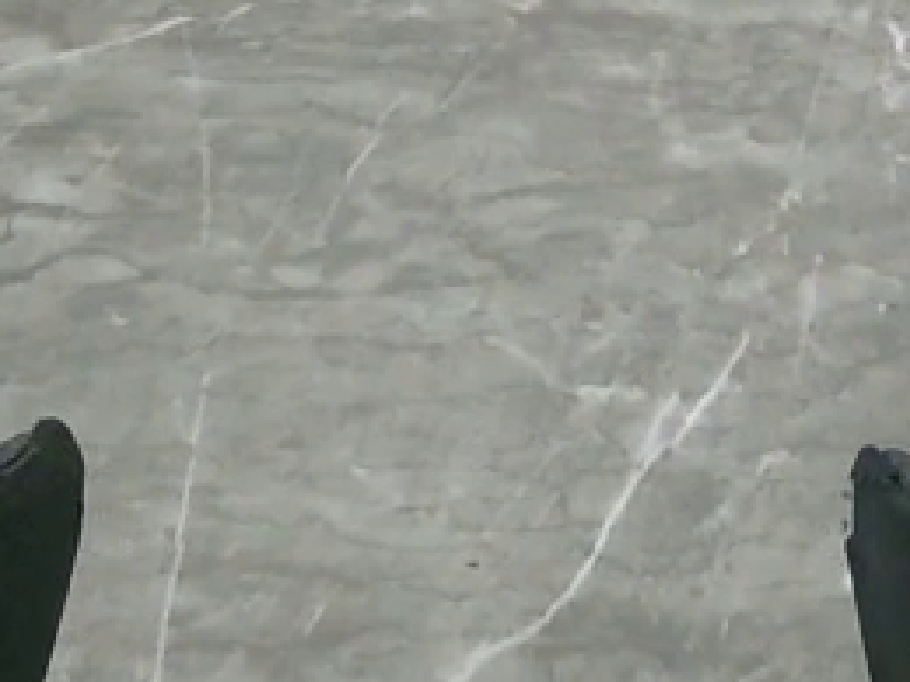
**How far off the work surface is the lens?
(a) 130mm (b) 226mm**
b

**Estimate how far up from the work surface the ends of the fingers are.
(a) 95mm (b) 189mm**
a

